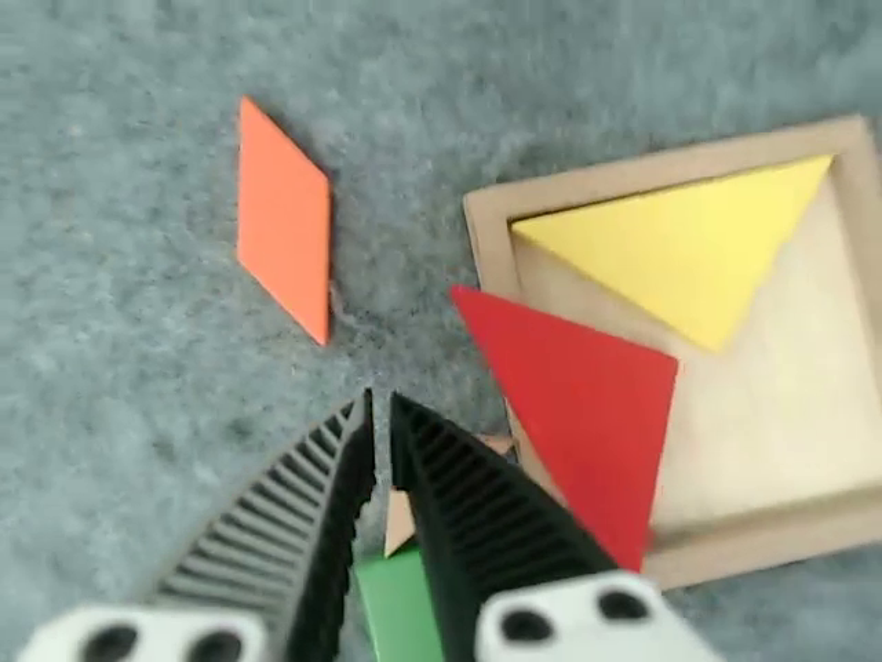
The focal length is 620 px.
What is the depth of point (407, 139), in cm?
17.6
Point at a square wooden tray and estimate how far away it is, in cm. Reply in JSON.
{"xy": [484, 228], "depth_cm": 16.2}
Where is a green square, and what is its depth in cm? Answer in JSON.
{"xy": [400, 615], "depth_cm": 16.0}
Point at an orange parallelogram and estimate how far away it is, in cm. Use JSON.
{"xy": [287, 218], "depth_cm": 16.5}
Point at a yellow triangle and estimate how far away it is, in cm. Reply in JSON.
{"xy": [688, 247], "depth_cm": 16.0}
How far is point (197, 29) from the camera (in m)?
0.171
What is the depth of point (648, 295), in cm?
16.0
